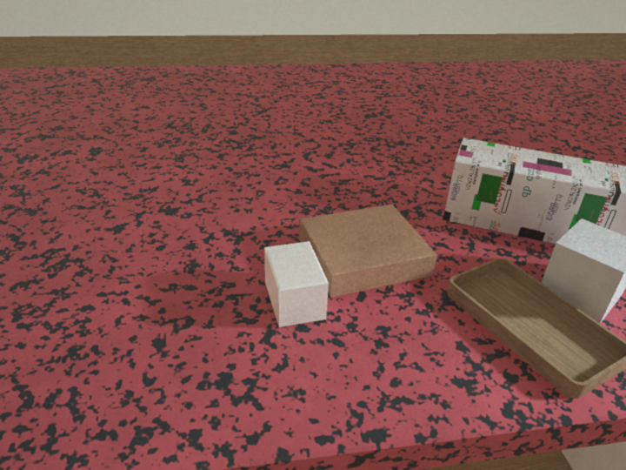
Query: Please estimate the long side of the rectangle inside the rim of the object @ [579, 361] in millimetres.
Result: Approx. 113 millimetres
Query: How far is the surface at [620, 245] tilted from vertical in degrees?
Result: Approx. 90 deg
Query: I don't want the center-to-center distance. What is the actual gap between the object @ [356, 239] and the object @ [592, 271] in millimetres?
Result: Approx. 81 millimetres
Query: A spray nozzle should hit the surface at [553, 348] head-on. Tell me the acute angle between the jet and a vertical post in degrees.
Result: Approx. 0 deg
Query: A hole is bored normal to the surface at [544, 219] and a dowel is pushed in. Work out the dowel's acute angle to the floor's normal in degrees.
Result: Approx. 90 deg
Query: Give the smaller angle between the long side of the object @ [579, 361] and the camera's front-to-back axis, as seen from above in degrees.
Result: Approx. 32 deg
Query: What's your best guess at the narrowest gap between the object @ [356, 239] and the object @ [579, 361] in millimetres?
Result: Approx. 18 millimetres
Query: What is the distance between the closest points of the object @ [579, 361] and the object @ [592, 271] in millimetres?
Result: Approx. 4 millimetres
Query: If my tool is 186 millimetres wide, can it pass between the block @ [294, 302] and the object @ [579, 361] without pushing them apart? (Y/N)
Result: N
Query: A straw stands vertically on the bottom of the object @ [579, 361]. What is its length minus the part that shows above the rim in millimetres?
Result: Approx. 11 millimetres
